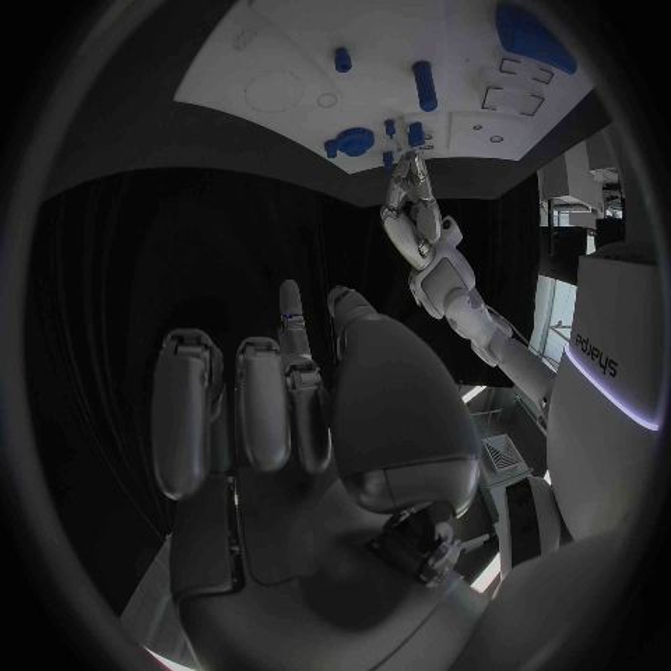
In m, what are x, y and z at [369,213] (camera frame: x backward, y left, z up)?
(-0.853, -0.189, 0.485)

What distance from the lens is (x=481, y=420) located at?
6.642 ft

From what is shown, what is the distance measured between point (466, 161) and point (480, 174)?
3.99 inches

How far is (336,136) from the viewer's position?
0.229 m

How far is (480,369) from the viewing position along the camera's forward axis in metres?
1.208

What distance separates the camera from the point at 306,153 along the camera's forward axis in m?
0.283

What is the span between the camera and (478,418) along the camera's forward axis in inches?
79.44

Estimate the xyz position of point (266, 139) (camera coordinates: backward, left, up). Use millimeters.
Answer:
(-214, 99, 237)

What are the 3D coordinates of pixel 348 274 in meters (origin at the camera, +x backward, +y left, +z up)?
(-0.943, -0.087, 0.246)

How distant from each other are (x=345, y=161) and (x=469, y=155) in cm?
25.4

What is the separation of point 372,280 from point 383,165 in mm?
631

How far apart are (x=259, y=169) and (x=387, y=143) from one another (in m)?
0.249

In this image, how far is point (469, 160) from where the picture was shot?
0.864ft

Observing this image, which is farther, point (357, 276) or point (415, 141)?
point (357, 276)

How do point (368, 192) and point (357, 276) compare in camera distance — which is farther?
point (357, 276)

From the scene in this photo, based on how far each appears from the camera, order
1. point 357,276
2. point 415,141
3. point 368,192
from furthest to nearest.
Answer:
point 357,276 → point 368,192 → point 415,141

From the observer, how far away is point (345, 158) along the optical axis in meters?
0.312

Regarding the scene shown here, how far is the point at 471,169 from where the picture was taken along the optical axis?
0.307m

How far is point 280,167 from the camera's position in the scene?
1.039 feet

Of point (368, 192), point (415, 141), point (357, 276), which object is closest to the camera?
point (415, 141)

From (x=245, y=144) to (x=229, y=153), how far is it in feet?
0.101

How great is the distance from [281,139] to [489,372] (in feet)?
5.705
